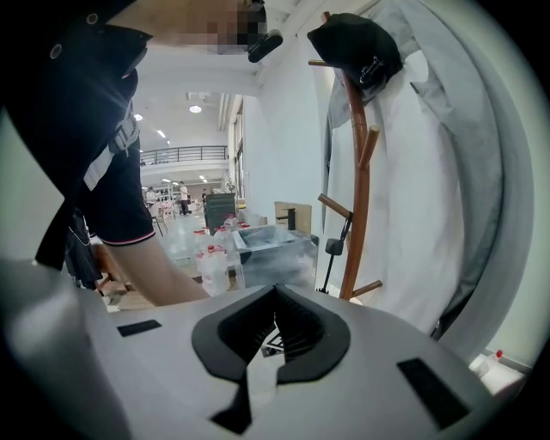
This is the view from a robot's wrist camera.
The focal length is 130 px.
Straight-line distance, the plastic-wrapped table located at (276, 248) to the pole located at (357, 188): 1.8 feet.
The point at (192, 192) and the point at (331, 187) sit about 21.5 feet from each other.
The difference in camera distance, the point at (223, 265) minus the plastic-wrapped table located at (276, 248), is 1.7 feet.
The point at (215, 152) and the point at (340, 210) are 21.7 feet apart.
From where the picture was taken, the point at (174, 174) is about 16.3 feet away.
The estimated depth of the pole located at (357, 188) from the camera is 0.8 feet.
In the depth comparison of the point at (233, 187) and the point at (192, 192), the closer one is the point at (233, 187).
Between the point at (340, 210) and the point at (215, 152), the one more in the foreground is the point at (340, 210).
